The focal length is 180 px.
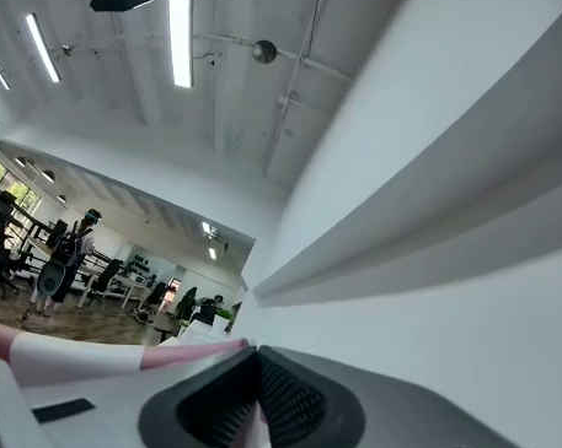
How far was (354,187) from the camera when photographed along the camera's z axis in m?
0.511

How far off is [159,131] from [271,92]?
206.8 cm

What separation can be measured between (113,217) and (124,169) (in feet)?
11.691

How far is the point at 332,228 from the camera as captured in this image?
1.791 feet

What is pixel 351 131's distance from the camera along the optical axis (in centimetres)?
83.5

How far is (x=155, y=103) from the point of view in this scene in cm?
236.3

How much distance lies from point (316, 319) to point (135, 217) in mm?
6056

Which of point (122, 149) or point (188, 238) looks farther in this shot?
point (188, 238)

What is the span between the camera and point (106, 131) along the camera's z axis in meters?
2.399

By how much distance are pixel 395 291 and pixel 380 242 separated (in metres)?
0.160

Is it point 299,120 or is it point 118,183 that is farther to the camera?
point 118,183

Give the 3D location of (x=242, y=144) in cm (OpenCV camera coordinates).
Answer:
(-53.2, -117.4, 261.4)

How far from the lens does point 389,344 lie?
0.328m

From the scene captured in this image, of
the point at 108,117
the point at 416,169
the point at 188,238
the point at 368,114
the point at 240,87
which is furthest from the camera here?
the point at 188,238

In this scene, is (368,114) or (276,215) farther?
(276,215)

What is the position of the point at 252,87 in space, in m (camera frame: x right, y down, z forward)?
(-0.275, -1.519, 1.856)

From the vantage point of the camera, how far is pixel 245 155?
2782mm

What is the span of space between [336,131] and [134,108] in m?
3.608

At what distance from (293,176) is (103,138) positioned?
3327mm

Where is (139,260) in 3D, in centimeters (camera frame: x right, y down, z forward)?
(-417.1, 97.5, 449.7)

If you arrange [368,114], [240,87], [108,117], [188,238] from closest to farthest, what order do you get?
1. [368,114]
2. [240,87]
3. [108,117]
4. [188,238]

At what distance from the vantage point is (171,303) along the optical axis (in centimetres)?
439.0

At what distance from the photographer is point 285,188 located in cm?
279.0
